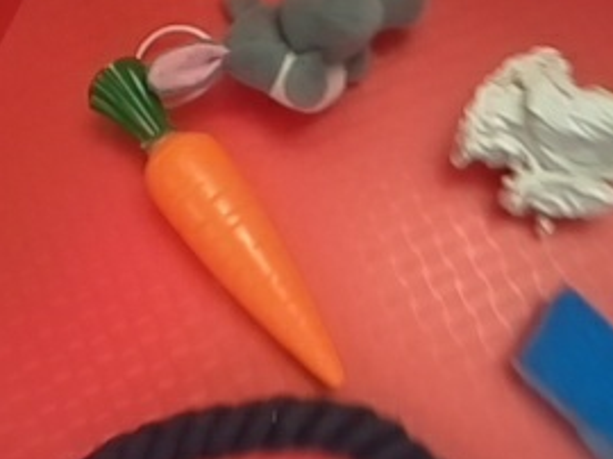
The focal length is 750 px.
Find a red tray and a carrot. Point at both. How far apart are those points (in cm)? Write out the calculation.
Red tray: at (7, 310), depth: about 22.6 cm
Carrot: at (200, 189), depth: about 21.7 cm
Gap across the image: about 7.0 cm
Depth gap = 22.6 - 21.7 = 0.9 cm
Total distance = sqrt(gap across the image^2 + depth gap^2) = sqrt(7.0^2 + 0.9^2) = 7.1 cm
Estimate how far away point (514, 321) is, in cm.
21.9
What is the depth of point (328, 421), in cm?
21.0
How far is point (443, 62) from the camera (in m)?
0.23
